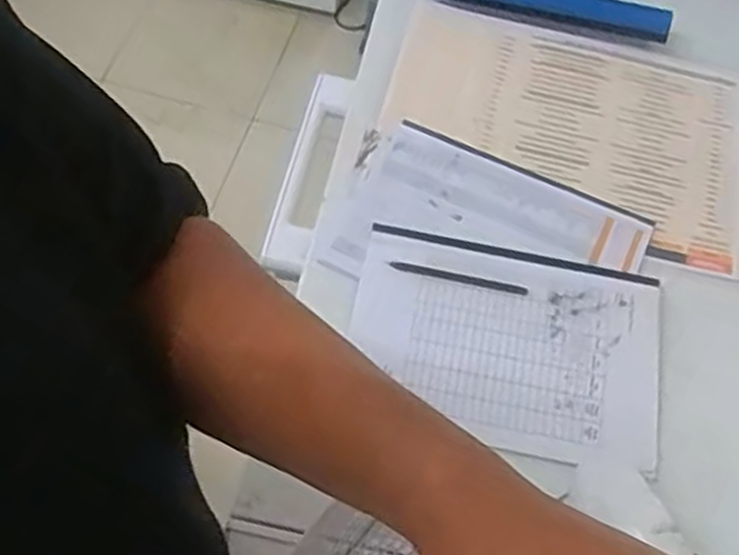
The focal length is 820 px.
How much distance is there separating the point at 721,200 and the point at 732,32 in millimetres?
302

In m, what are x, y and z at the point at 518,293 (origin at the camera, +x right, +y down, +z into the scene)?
(0.147, 0.016, 0.808)

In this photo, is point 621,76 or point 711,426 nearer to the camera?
point 711,426

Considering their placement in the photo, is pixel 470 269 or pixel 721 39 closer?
pixel 470 269

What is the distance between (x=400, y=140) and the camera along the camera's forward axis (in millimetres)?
921

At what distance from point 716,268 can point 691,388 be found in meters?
0.132

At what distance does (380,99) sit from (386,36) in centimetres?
10.2

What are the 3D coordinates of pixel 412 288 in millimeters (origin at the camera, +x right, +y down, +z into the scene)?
(43, 11, 820)

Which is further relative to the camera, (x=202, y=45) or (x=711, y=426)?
(x=202, y=45)

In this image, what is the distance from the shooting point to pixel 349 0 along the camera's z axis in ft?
7.286

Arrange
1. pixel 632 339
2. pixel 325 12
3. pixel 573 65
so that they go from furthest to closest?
1. pixel 325 12
2. pixel 573 65
3. pixel 632 339

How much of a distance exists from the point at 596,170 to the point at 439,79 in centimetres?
21.2

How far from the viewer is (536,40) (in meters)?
0.994

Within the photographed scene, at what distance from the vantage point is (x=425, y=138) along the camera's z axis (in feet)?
3.021

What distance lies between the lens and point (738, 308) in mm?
842

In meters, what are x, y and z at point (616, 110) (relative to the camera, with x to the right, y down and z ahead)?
(0.290, -0.195, 0.960)

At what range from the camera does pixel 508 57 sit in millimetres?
985

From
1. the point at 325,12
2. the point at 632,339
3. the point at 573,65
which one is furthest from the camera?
the point at 325,12

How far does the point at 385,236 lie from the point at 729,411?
38.8 centimetres

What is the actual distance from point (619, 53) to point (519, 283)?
378 millimetres

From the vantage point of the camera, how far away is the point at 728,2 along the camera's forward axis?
1090 mm

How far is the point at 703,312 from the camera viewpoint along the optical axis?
84.3cm

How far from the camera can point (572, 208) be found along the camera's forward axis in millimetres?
873
